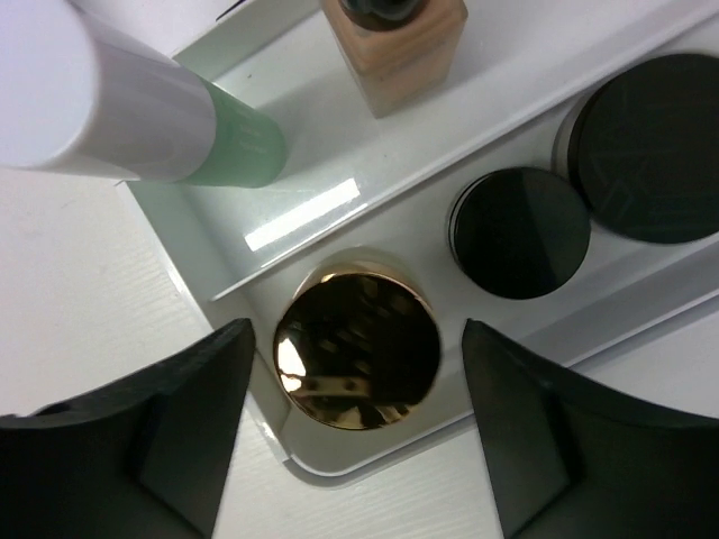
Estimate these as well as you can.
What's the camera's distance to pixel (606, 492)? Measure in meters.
It's about 0.062 m away.
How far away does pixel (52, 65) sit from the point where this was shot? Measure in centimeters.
That's 6.8 cm.
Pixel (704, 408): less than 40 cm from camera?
yes
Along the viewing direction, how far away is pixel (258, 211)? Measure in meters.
It's 0.187 m away.
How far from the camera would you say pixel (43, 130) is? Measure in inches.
Its depth is about 2.7 in.
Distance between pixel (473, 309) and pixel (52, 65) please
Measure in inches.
About 6.2 in, straight-line.
